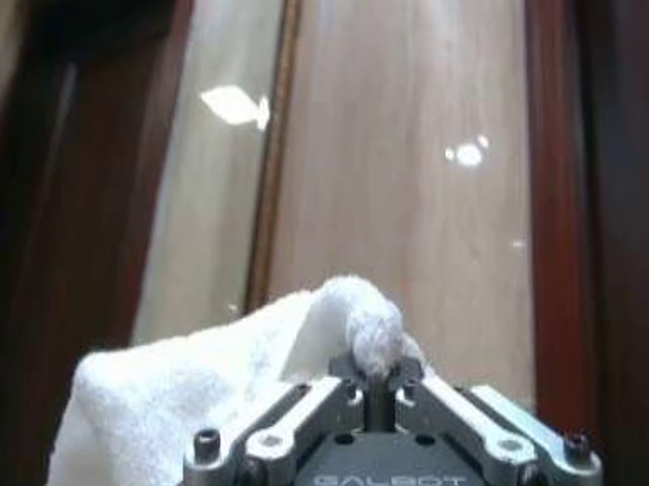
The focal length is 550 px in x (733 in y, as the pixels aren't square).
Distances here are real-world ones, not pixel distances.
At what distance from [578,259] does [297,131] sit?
511 millimetres

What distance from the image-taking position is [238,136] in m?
1.060

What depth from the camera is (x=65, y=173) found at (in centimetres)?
143.9

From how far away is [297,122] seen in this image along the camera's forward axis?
3.288ft

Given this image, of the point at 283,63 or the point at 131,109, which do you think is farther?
the point at 131,109

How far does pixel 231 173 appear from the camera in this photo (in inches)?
41.23

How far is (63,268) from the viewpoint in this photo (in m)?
1.334

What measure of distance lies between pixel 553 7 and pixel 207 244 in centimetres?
66.0

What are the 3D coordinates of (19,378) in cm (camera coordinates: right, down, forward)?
(-70.2, 23.2, 131.3)

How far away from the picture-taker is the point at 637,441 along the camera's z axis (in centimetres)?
70.9

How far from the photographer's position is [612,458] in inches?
27.91

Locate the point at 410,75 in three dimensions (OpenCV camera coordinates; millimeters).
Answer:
(144, -211, 908)

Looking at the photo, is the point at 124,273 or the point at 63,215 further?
the point at 63,215

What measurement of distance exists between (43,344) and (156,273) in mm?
420

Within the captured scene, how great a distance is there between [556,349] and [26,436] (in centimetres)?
111.3

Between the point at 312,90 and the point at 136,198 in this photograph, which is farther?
the point at 136,198

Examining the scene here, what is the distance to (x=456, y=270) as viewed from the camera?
0.782 meters

